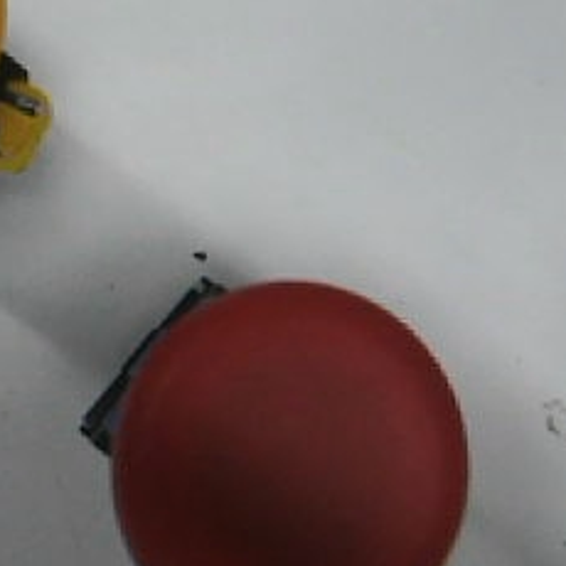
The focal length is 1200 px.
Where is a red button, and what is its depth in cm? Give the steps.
Location: (289, 461)
Endpoints: (114, 468), (466, 468)
Size in pixels = 466 - 114 = 352 px
Physical size ~ 3.8 cm
Distance from the camera = focal length * physical size / size in pixels = 1200 * 3.8 / 352 = 13.0 cm
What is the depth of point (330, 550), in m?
0.128
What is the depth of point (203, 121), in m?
0.209
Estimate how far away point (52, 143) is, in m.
0.205
